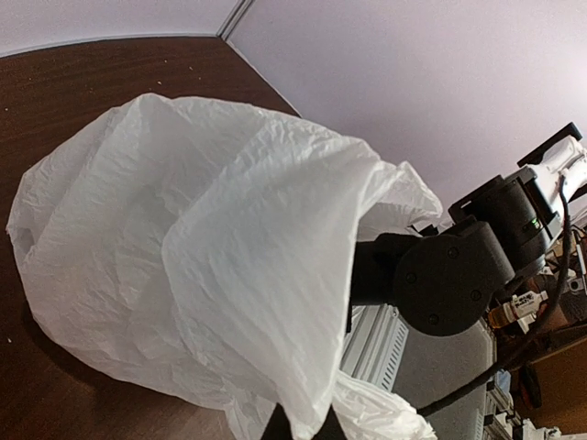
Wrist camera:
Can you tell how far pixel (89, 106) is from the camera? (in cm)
I'd say 35.8 cm.
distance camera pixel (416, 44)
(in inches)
Depth: 23.5 in.
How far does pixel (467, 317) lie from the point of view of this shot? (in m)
0.147 m, roughly.
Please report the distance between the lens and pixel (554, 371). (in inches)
I'd estimate 73.1 in.
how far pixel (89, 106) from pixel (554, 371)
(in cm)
That's roughly 325.4 cm.
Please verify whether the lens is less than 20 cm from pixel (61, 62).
no
